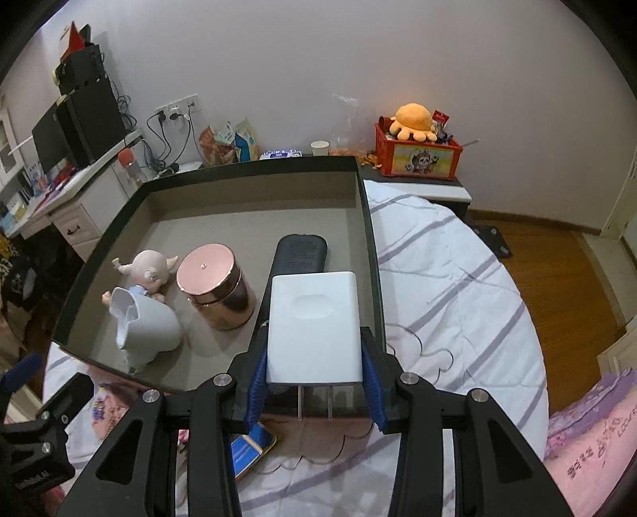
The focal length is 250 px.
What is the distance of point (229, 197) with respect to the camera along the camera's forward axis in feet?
0.847

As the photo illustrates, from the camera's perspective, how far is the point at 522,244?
107.9 centimetres

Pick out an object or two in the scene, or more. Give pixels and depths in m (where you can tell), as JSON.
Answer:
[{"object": "white holder", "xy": [145, 330], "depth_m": 0.128}, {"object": "black remote", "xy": [299, 255], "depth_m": 0.197}, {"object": "striped white bedspread", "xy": [458, 286], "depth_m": 0.180}, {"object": "copper jar", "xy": [215, 286], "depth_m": 0.137}, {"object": "pink box", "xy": [362, 223]}, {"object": "orange plush", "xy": [414, 120], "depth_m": 0.683}]

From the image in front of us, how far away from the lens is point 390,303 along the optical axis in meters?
0.179

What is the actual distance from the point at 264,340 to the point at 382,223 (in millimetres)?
181

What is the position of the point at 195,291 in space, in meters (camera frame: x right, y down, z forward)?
(-0.071, 0.011, 0.136)

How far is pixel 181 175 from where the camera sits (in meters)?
0.240

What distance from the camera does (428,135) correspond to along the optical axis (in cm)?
70.1

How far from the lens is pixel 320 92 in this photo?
0.764 metres

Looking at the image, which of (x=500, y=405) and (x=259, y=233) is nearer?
(x=500, y=405)

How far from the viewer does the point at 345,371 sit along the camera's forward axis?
86mm

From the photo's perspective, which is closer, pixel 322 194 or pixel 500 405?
pixel 500 405

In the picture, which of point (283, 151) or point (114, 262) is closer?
point (114, 262)

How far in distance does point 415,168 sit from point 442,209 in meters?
0.670

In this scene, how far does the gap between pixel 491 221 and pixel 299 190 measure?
1475mm

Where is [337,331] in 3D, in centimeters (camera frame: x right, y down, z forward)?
(0.9, 2.3, 9.2)

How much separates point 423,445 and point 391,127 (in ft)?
3.109

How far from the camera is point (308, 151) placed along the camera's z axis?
3.204 ft
